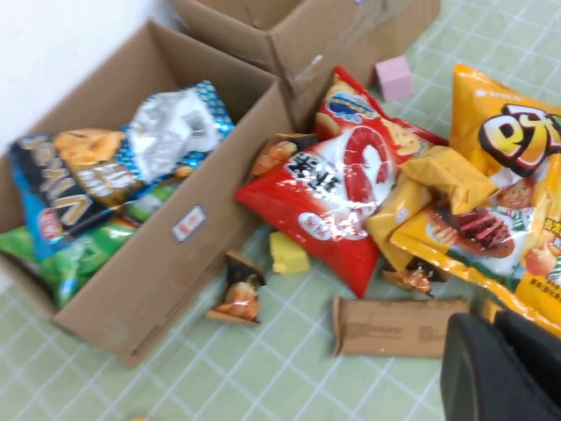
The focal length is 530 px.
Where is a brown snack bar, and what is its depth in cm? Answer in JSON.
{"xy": [371, 328], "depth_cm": 50.0}
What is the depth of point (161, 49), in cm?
61.7
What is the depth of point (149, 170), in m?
0.488
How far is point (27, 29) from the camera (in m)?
0.509
